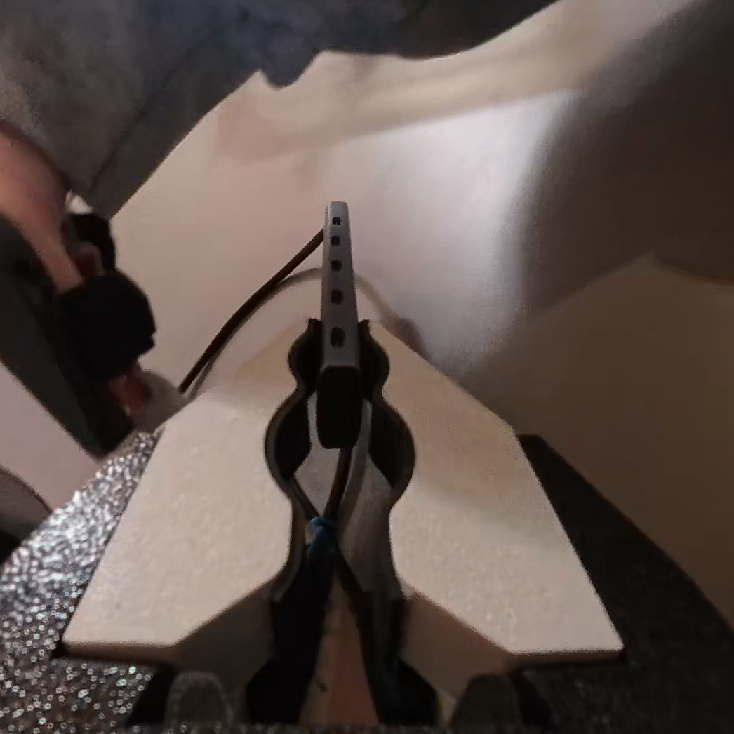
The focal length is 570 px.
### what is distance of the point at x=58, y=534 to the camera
Depth: 7.4cm.

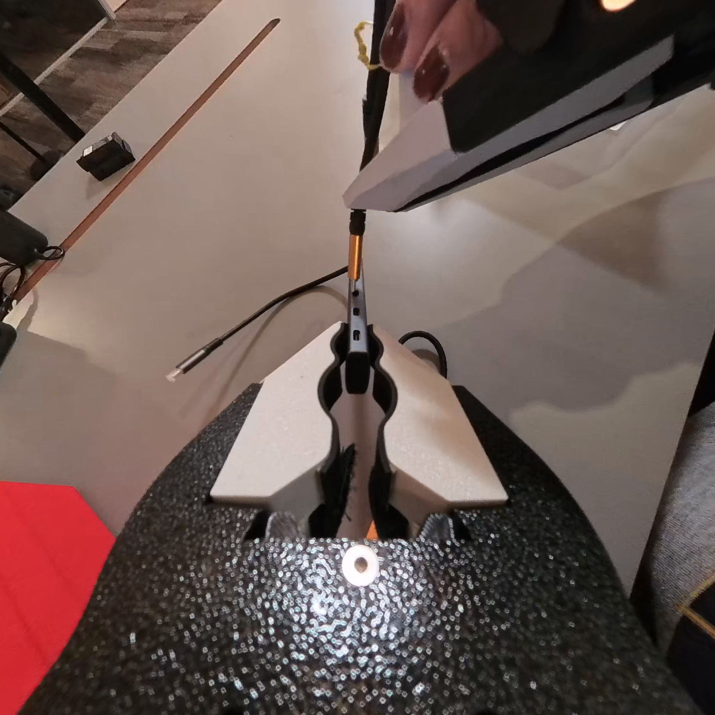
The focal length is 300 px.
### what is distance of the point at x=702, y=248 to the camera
Depth: 20.2cm.

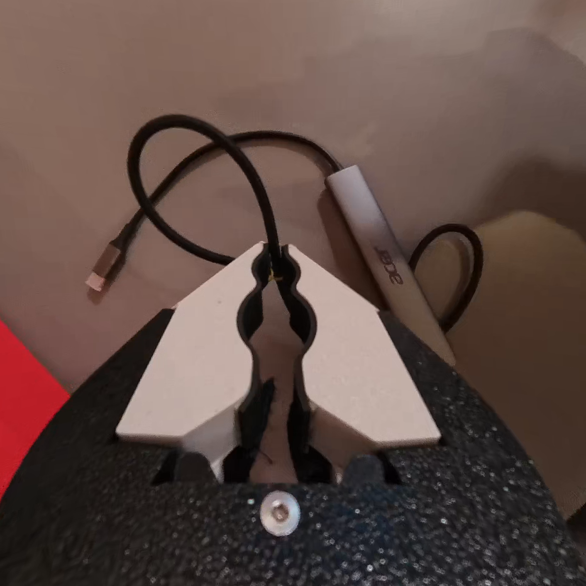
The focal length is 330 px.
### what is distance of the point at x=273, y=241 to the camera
Depth: 13.9cm.

